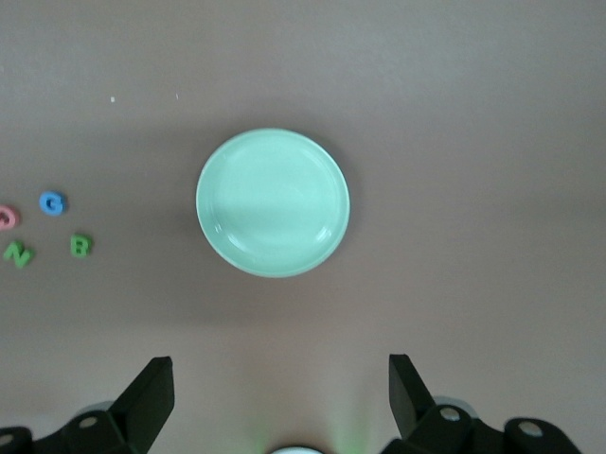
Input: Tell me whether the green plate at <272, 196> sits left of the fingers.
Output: Yes.
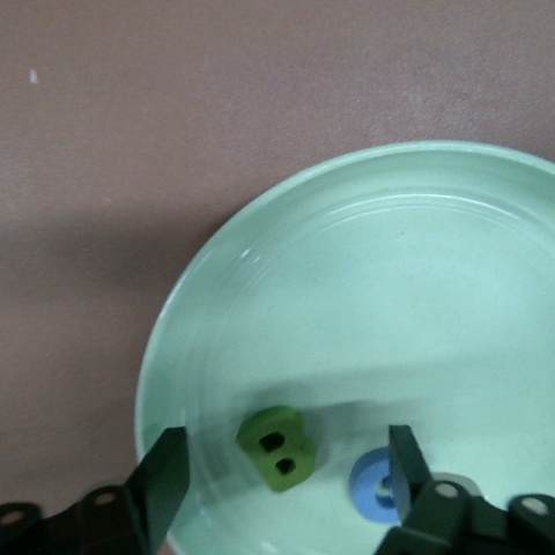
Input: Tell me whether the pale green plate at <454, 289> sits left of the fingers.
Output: No.
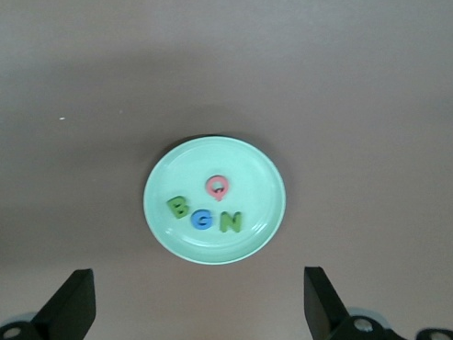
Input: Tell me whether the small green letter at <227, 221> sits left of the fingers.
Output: No.
